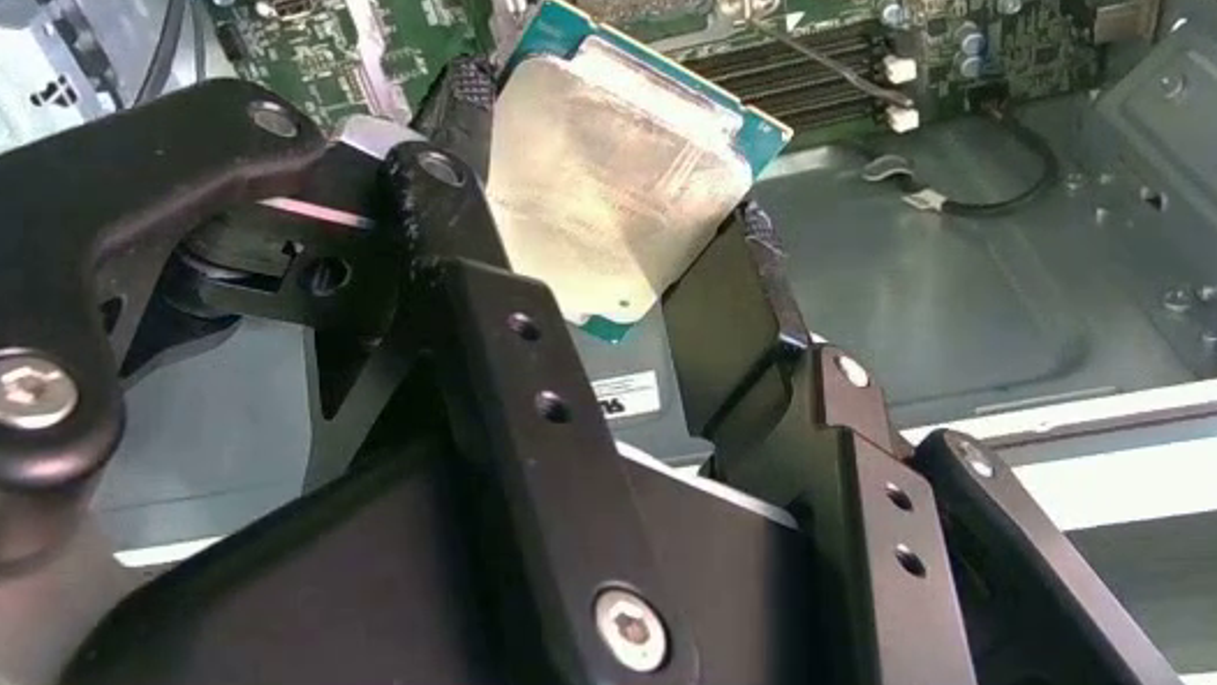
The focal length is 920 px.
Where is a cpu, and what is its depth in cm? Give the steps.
Position in the image: (598, 158)
Endpoints: (493, 112), (706, 240)
Apparent span = sqrt((706 - 493)^2 + (240 - 112)^2) = 249 px
Real span: about 4.1 cm
Distance from the camera = focal length * real span / apparent span = 920 * 4.1 / 249 = 15.1 cm
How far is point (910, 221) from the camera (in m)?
0.308
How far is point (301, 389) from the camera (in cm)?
31.3
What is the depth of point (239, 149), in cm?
9.5
